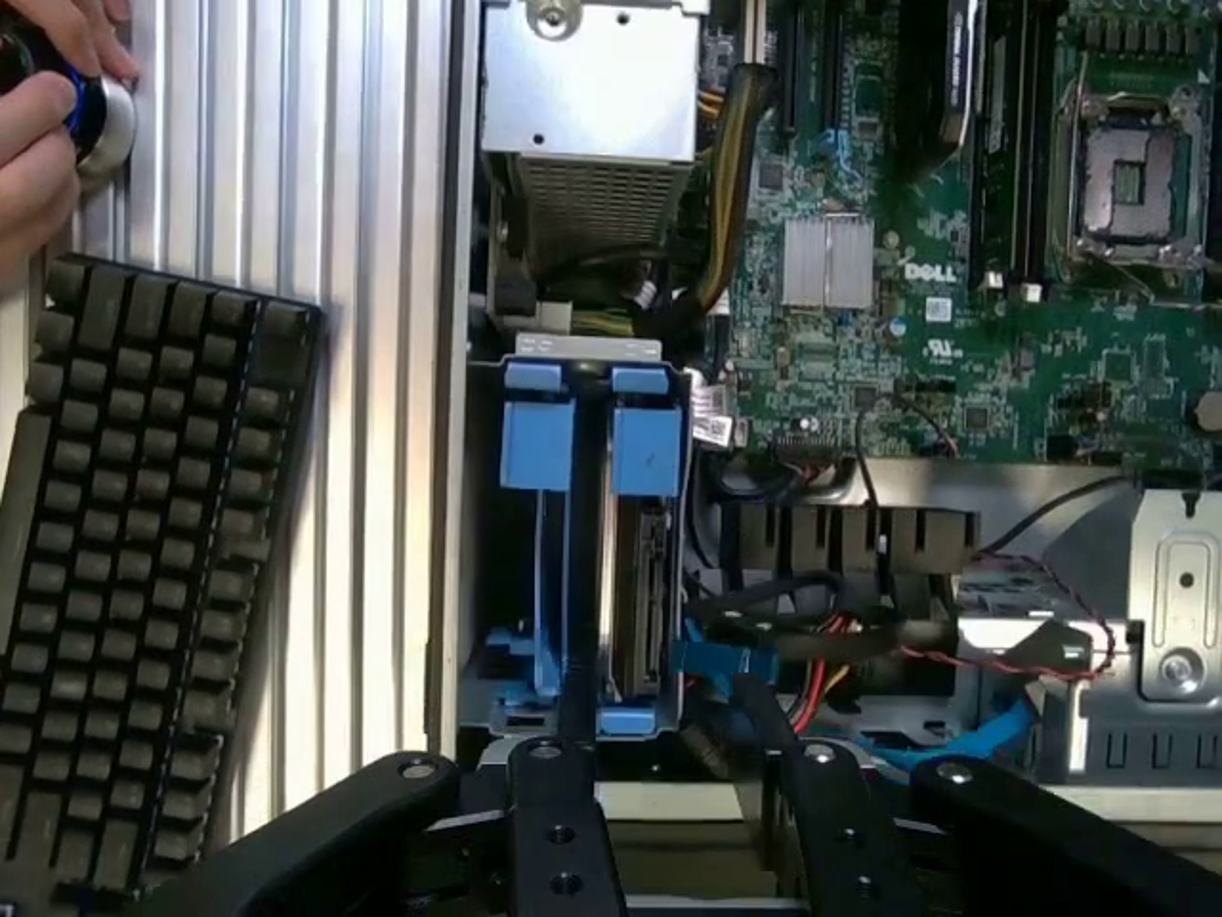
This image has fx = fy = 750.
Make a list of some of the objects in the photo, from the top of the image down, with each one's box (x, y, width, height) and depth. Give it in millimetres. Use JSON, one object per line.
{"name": "green motherboard", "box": [722, 0, 500, 470], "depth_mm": 360}
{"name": "silver heatsink", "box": [481, 0, 227, 271], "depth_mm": 220}
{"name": "metal cpu socket", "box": [1054, 88, 149, 183], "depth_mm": 378}
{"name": "silver heatsink", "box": [781, 214, 93, 95], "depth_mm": 364}
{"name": "black keyboard", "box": [0, 256, 323, 655], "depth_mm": 348}

